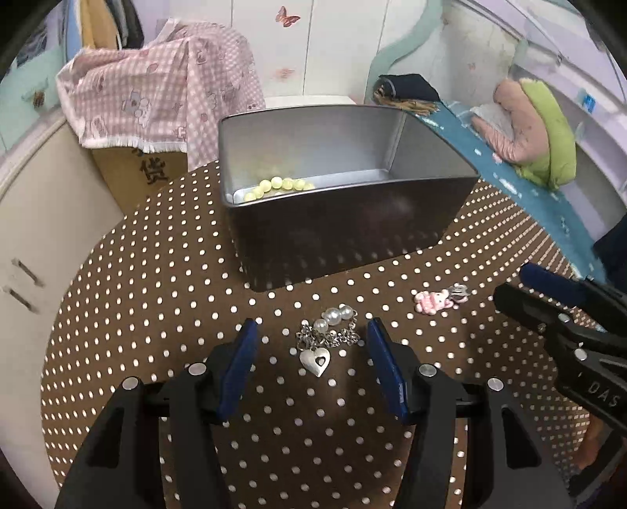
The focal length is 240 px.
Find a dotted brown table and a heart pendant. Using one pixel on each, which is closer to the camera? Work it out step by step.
Dotted brown table: pixel (157, 274), depth ~ 13.9 cm
Heart pendant: pixel (309, 361), depth ~ 11.9 cm
Depths: 11.9 < 13.9
Closer to the camera: heart pendant
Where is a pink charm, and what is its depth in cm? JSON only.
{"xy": [437, 302], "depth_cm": 13.5}
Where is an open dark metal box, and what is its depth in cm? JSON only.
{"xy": [345, 219], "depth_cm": 10.9}
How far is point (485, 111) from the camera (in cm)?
93.9
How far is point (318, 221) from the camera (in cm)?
10.4
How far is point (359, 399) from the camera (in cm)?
10.9
